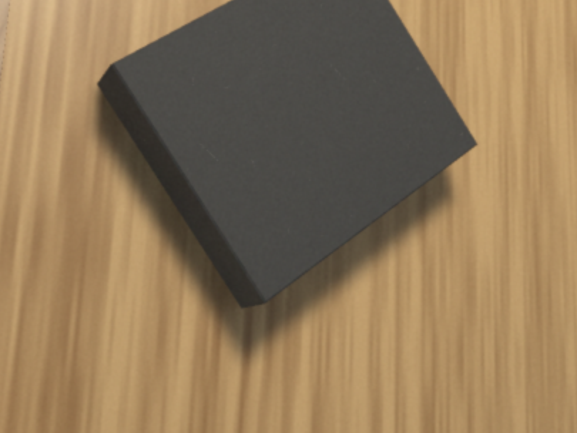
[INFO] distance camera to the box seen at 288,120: 33.6 cm
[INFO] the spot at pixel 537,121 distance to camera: 42.3 cm
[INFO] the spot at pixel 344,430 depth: 35.0 cm
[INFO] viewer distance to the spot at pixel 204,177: 31.7 cm
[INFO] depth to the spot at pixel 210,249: 33.2 cm
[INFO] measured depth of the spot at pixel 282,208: 32.8 cm
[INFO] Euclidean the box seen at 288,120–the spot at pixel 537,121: 15.0 cm
